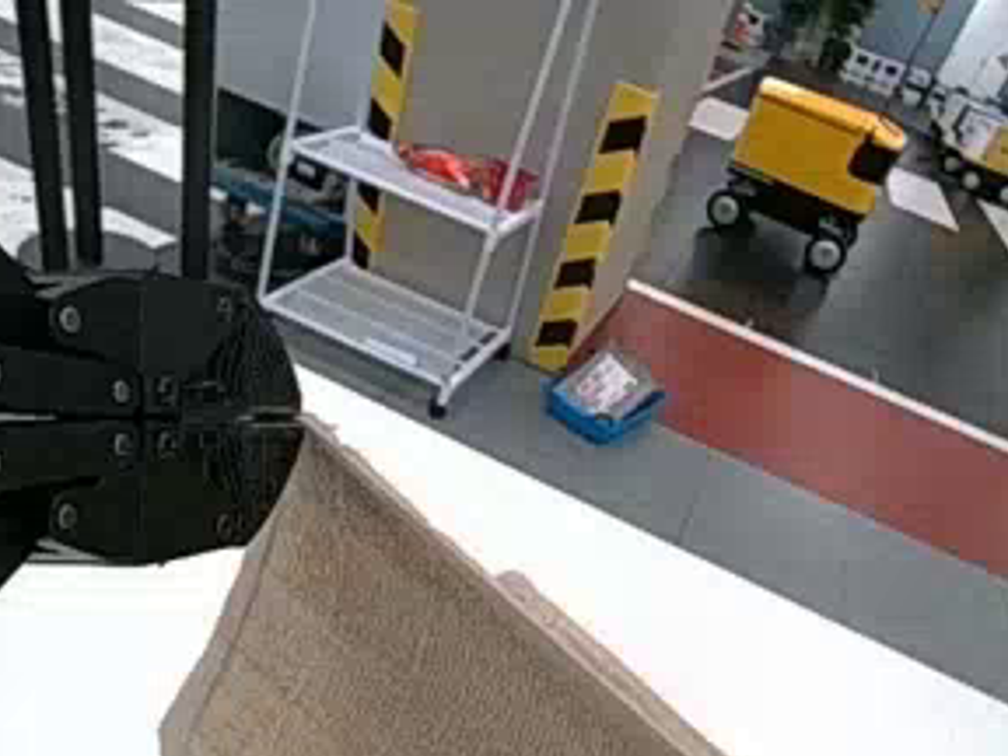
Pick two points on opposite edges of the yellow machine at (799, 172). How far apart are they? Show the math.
Physical size ≈ 69.4 cm
Edge pixels: (738, 144), (871, 206)
Size in pixels = √((871 − 738)² + (206 − 144)²) = 147 px
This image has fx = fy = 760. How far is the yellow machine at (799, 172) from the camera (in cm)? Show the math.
Distance from the camera = focal length × physical size ÷ size in pixels = 760 × 69.4 ÷ 147 = 358.8 cm
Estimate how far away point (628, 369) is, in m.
2.03
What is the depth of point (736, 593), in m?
0.42
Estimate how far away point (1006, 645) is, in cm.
177.1
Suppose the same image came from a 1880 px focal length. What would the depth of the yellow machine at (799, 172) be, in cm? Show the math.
Distance from the camera = focal length × physical size ÷ size in pixels = 1880 × 69.4 ÷ 147 = 887.6 cm
